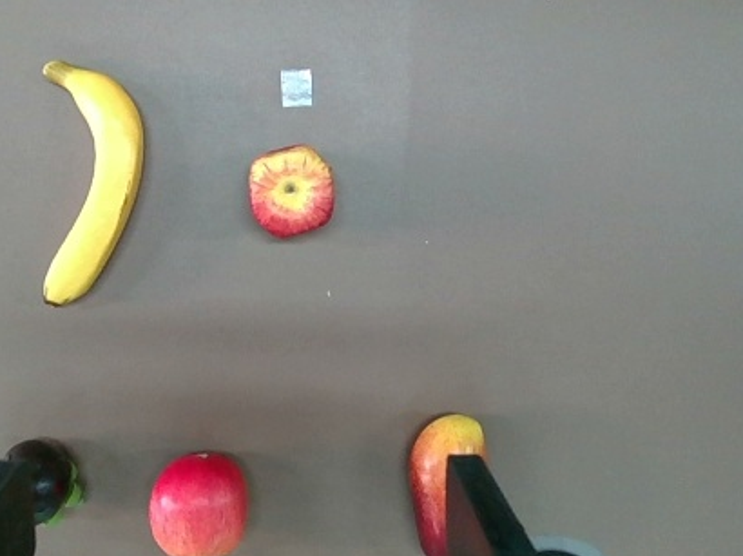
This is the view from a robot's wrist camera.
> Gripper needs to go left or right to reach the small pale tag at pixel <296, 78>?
right
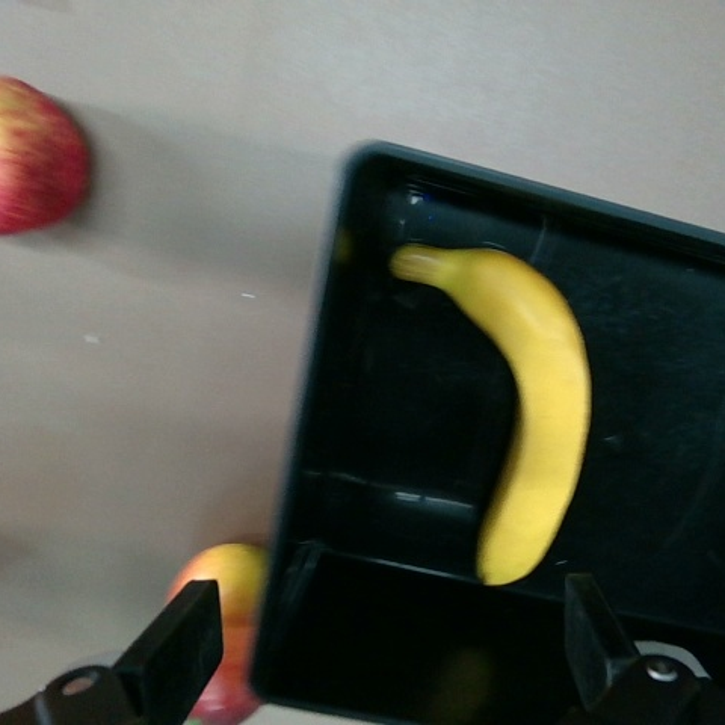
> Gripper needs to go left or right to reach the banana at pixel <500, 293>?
right
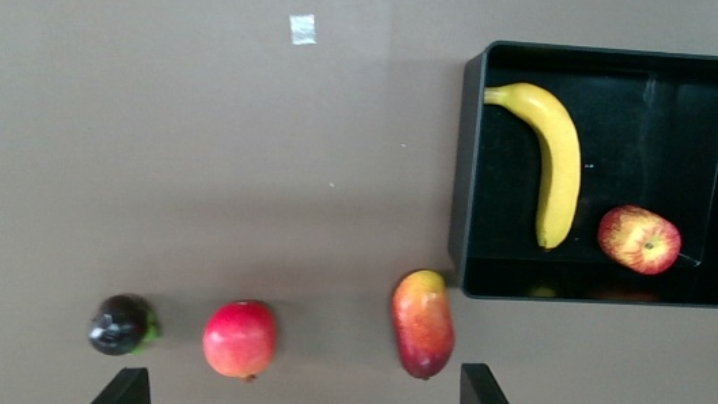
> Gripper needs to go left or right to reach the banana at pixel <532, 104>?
right
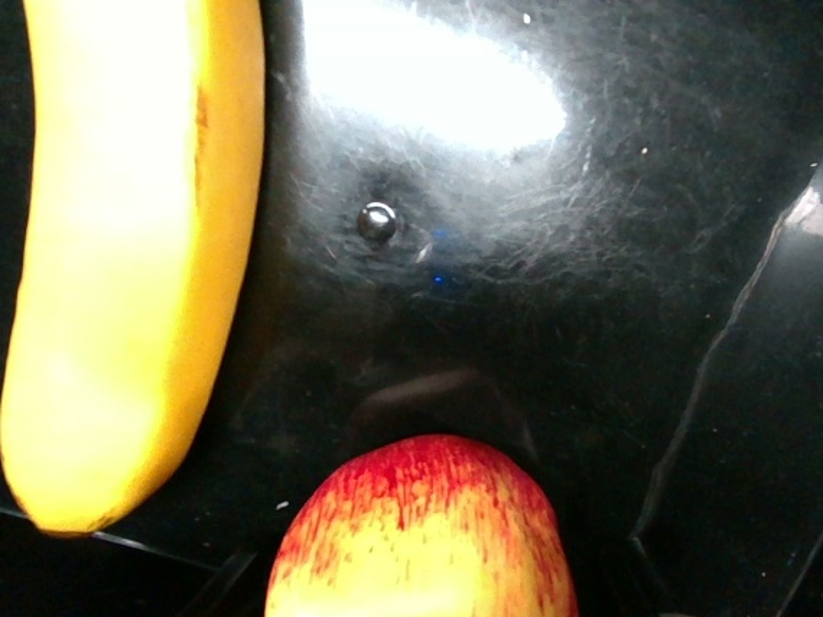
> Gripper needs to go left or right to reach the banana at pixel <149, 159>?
left
